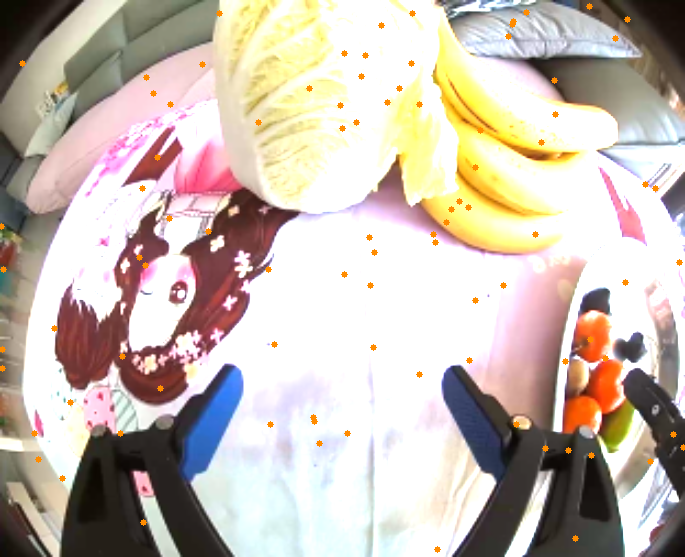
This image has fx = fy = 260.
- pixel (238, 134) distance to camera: 5.6 inches.
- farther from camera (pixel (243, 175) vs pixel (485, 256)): Pixel (485, 256).
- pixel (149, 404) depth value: 7.4 inches.
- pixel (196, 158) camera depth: 11.1 inches.
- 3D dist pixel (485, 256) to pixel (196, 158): 14.4 inches.
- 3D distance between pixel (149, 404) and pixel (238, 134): 9.8 inches.
